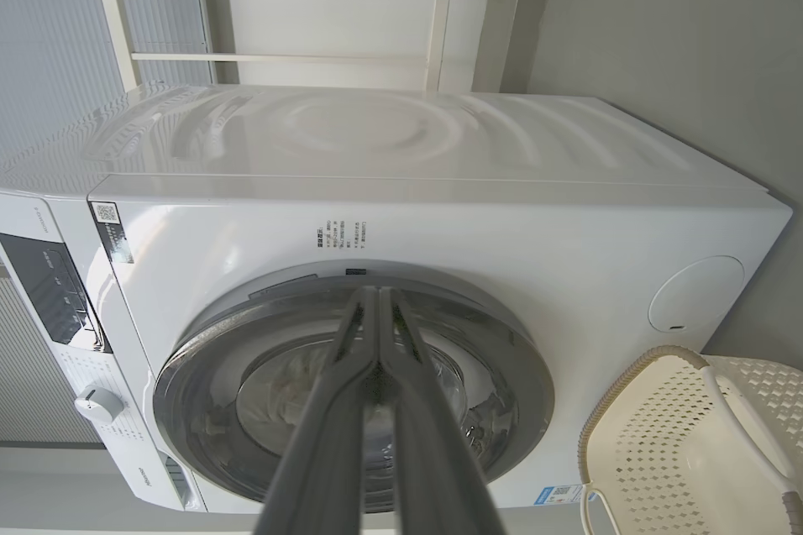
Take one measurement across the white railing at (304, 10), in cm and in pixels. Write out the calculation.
Actual size ≈ 75.8 cm
Edge pixels: (104, 10), (448, 10)
Size in the image = 448 - 104 = 344 px
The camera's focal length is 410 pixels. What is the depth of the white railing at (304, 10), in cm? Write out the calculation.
Depth = focal length · actual size / size in the image = 410 · 75.8 / 344 = 90.3 cm
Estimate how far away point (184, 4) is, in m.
0.920
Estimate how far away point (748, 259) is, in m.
0.397
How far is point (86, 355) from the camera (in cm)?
42.4
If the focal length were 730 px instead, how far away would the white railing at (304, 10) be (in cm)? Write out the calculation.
Depth = focal length · actual size / size in the image = 730 · 75.8 / 344 = 160.9 cm
